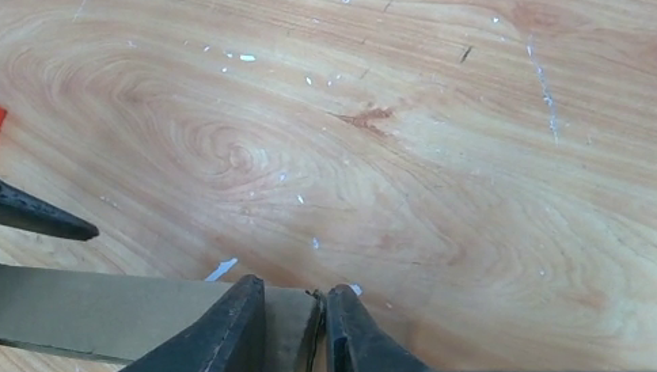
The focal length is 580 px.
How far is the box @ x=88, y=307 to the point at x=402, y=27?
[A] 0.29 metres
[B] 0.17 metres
B

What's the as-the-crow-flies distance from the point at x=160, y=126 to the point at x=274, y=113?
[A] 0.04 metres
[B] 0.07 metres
B

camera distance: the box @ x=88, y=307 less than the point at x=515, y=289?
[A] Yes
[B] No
A

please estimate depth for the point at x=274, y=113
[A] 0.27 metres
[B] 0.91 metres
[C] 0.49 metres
A

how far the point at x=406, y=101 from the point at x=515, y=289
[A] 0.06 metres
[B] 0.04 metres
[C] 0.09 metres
C

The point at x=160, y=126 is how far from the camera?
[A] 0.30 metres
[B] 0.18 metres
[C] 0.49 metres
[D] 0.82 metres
A

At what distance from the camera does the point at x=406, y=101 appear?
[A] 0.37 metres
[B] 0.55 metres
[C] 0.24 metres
C

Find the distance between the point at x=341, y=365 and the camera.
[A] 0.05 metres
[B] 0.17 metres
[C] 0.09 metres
C

